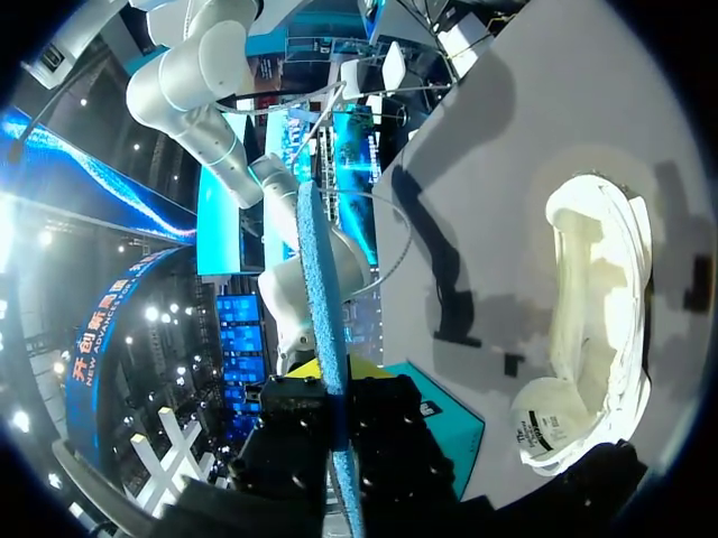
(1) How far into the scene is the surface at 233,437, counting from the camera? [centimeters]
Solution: 530.6 cm
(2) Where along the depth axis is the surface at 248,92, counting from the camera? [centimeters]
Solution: 445.3 cm
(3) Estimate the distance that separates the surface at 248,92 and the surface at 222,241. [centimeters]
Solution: 512.8 cm
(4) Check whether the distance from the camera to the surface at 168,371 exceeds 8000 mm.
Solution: no
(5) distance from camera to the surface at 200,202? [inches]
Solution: 77.3 in
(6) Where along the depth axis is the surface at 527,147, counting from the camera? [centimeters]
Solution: 20.8 cm
